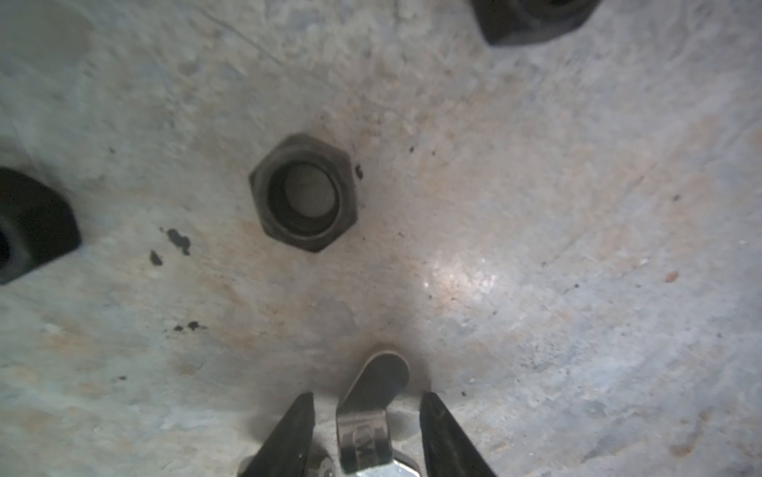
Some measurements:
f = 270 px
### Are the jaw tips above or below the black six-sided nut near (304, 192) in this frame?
The jaw tips appear below the black six-sided nut near (304, 192) in the frame.

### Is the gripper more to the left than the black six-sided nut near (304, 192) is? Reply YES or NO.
NO

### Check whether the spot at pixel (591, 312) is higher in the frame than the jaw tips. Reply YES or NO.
YES.

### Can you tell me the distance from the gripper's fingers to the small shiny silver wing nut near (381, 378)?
Estimated at 16mm.

